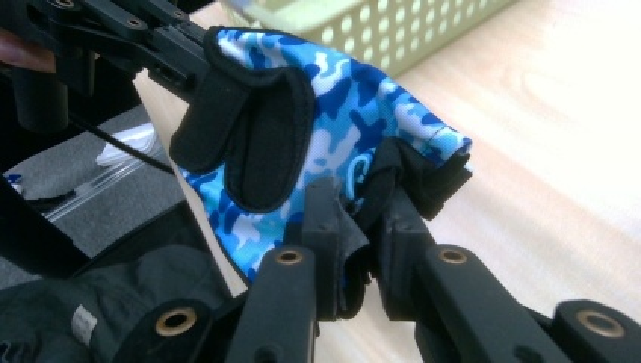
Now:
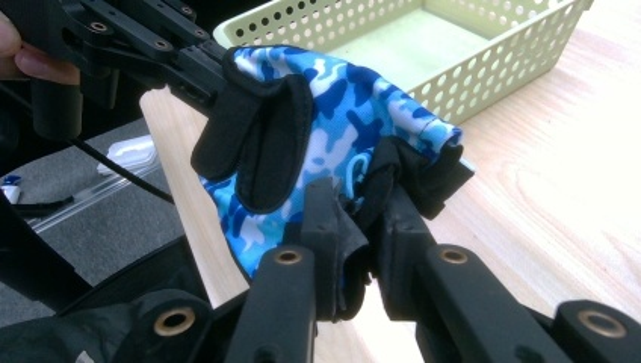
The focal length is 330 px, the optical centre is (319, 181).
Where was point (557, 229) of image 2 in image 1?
[570, 123]
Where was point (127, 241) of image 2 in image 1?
[131, 228]
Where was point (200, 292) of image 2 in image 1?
[198, 245]
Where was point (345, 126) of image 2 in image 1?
moved
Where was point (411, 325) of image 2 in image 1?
hidden
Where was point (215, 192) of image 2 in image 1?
moved
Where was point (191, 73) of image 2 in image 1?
moved
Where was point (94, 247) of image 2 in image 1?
[99, 237]
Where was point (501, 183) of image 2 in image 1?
[506, 87]
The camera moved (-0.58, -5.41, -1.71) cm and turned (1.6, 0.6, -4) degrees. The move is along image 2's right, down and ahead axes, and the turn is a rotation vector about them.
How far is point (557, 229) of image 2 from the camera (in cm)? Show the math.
Match in image 1: (570, 123)
Lens distortion: small
With the camera's turn undone = (570, 123) rotated by (-1.6, -0.6, 4) degrees = (567, 150)
Shift in y = 150 − 229 = -79 px
Pixels from centre = 150 − 181 = -31 px
Depth = (focal length × move down − pixels from centre × move ahead) / shift = (330 × (-5.41) − (-31) × (-1.71)) / (-79) = (-1785.3 − 53.01) / (-79) = -1838.31 / (-79) = 23.3 cm
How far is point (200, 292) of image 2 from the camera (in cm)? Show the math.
Match in image 1: (198, 245)
Lens distortion: small
With the camera's turn undone = (198, 245) rotated by (-1.6, -0.6, 4) degrees = (189, 246)
Shift in y = 246 − 292 = -46 px
Pixels from centre = 246 − 181 = 65 px
Depth = (focal length × move down − pixels from centre × move ahead) / shift = (330 × (-5.41) − 65 × (-1.71)) / (-46) = (-1785.3 − (-111.15)) / (-46) = -1674.15 / (-46) = 36.4 cm
